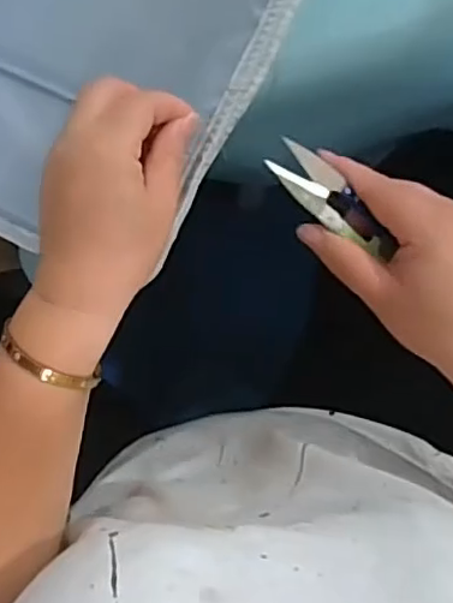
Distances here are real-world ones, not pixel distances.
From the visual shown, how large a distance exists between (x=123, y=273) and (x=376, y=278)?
0.453 ft

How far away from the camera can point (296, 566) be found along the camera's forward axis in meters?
0.286

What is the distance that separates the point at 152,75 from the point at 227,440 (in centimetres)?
24.0

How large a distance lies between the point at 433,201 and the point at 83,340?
19.4cm

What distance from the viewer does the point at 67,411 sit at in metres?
0.363

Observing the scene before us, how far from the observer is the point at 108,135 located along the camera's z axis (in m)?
0.342

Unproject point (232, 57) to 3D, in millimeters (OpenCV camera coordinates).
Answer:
(1, -136, 406)

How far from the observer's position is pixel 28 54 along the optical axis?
16.48 inches

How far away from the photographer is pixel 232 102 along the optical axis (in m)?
0.410

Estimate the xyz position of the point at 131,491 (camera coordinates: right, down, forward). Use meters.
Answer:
(-0.066, 0.129, 0.473)

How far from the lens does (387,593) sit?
27.3 centimetres

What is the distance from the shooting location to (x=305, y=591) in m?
0.276

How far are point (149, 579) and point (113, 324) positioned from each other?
5.15 inches

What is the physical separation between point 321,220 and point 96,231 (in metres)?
0.128

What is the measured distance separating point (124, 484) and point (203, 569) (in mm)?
215

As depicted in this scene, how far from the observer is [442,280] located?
379 mm

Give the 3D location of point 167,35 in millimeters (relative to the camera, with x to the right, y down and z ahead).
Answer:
(-36, -153, 414)

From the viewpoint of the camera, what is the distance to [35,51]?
1.373 ft
